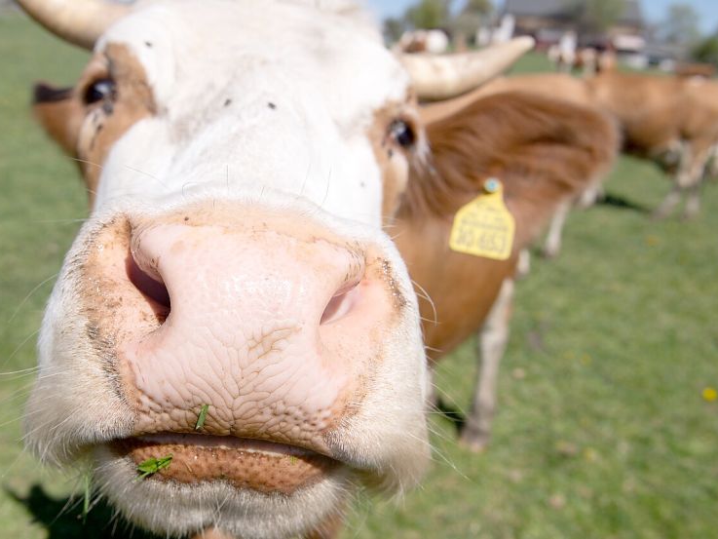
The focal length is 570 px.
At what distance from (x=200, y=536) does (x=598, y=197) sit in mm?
11167

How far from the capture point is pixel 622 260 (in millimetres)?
8086

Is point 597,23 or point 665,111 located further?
point 597,23

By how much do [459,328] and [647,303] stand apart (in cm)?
430

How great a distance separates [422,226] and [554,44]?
55.4m

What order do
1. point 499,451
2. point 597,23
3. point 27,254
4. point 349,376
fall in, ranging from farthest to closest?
1. point 597,23
2. point 27,254
3. point 499,451
4. point 349,376

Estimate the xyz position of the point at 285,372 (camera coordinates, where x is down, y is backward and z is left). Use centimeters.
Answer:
(18, -96, 12)

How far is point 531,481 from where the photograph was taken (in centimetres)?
381

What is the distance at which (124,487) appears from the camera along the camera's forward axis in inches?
45.0

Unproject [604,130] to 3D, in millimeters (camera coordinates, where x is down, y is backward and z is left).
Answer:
(-647, -2695, -1137)

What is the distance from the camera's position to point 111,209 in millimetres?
1134

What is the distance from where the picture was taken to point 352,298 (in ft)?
3.72

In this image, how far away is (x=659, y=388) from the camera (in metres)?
5.09

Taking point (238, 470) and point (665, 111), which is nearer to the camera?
point (238, 470)

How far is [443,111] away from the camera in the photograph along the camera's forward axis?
388cm

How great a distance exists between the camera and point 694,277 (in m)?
7.79

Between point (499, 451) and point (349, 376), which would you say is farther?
point (499, 451)

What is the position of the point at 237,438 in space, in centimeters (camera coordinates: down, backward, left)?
(32, -106, 23)

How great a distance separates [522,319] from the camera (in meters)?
6.00

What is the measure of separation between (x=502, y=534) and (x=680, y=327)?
4019 mm

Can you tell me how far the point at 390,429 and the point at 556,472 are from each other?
128 inches

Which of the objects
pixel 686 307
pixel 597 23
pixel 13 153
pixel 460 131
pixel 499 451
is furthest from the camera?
pixel 597 23

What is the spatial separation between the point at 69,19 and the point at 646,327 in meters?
5.98
